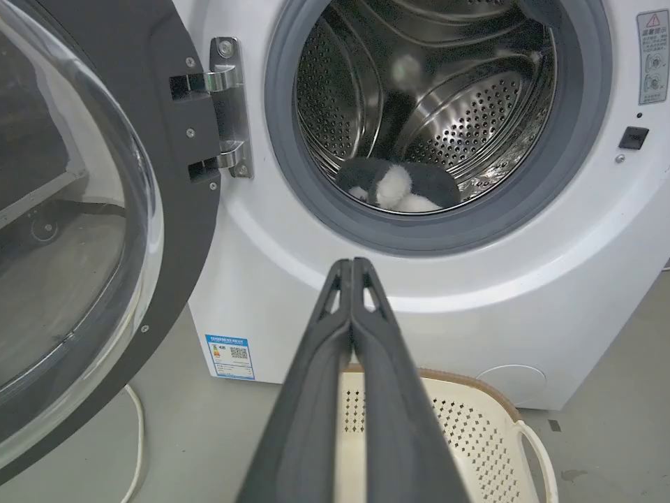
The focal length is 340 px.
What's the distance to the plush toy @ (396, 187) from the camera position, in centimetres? 54.3 centimetres
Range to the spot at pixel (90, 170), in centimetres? 28.2 centimetres
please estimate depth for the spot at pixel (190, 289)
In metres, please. 0.408 metres
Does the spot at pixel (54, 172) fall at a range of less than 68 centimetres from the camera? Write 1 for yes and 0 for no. 1
